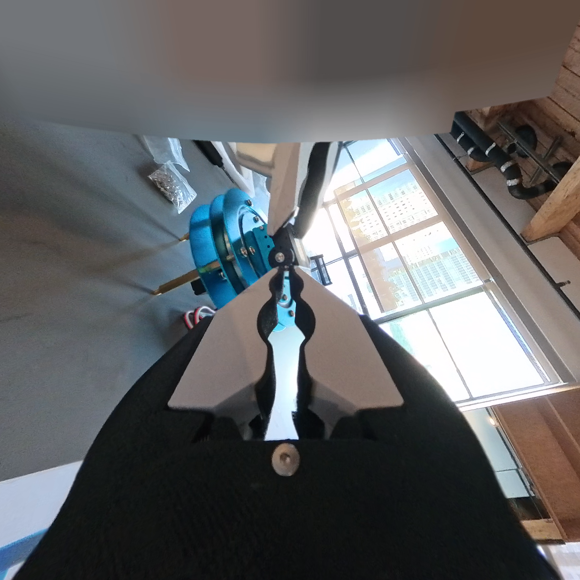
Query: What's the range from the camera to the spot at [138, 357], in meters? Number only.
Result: 0.149
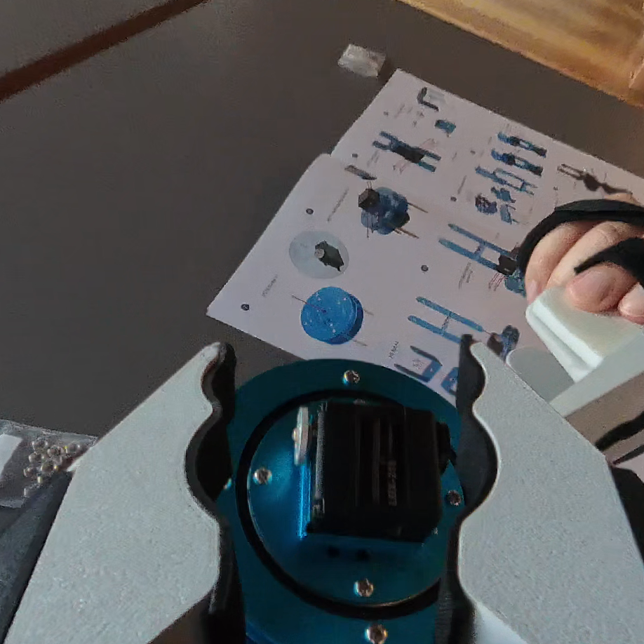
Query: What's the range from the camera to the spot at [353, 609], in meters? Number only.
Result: 0.167
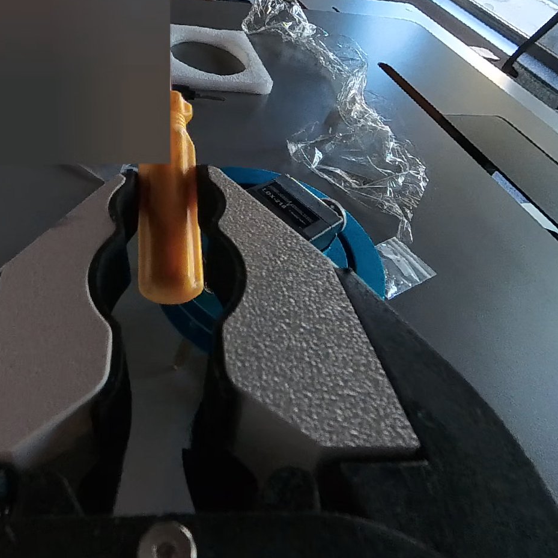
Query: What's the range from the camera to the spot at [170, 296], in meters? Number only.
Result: 0.130
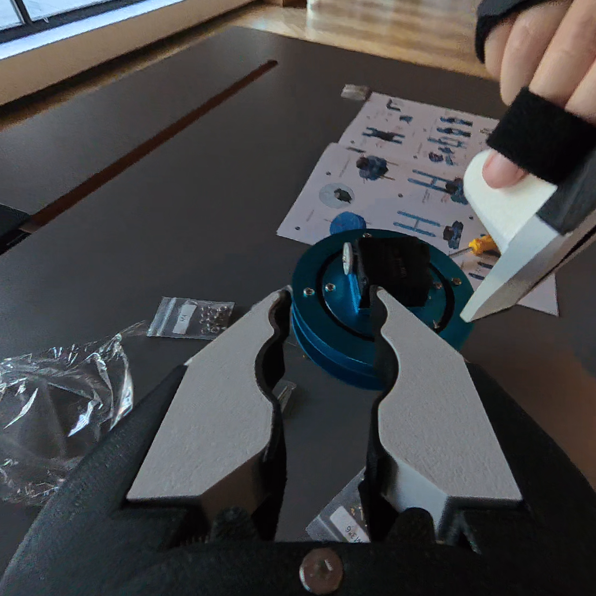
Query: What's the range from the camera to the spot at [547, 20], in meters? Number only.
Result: 0.135
